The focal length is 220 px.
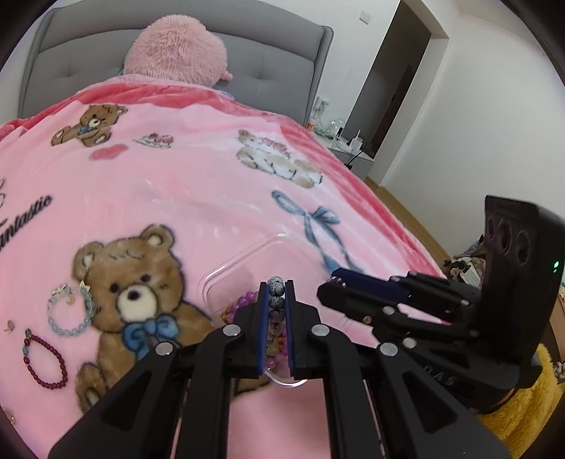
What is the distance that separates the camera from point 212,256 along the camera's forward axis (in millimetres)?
240

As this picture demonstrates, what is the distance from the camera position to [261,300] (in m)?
0.10

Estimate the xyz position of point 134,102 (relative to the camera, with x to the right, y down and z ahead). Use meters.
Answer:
(-0.413, -0.383, 0.423)

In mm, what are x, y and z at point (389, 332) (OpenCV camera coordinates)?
(57, 49, 94)

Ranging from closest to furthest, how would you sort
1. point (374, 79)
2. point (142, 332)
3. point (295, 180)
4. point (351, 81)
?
point (142, 332)
point (295, 180)
point (351, 81)
point (374, 79)

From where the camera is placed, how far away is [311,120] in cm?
117.6

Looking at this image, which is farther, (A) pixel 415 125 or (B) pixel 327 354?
(A) pixel 415 125

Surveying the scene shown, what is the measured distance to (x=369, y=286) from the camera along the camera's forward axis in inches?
5.62

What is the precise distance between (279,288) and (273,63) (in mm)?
1062

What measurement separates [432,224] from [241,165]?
2036 mm

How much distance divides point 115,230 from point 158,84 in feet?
1.93

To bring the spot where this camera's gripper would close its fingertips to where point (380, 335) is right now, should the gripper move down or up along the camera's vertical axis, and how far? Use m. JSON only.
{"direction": "down", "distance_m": 0.019}

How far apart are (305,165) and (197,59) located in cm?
58.8

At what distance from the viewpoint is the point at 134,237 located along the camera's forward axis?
8.60 inches

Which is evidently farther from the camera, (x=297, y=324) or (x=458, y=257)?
(x=458, y=257)

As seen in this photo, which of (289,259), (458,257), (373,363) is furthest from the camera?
(458,257)

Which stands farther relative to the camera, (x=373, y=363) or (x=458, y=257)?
(x=458, y=257)

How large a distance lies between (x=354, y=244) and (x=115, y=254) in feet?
1.16

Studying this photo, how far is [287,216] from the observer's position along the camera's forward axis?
339 mm

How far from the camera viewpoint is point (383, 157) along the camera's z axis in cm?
200.7

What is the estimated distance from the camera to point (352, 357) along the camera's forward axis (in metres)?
0.06

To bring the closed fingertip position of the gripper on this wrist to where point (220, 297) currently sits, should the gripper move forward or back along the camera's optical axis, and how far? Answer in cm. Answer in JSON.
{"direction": "forward", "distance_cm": 7.9}

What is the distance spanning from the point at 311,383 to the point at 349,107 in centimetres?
160.3

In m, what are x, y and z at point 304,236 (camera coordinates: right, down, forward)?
(0.037, -0.002, 0.320)

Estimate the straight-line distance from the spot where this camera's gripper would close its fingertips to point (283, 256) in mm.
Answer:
144

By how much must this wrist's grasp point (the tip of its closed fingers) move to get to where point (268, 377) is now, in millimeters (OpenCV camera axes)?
(-10, 91, 35)

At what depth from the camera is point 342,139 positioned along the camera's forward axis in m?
1.31
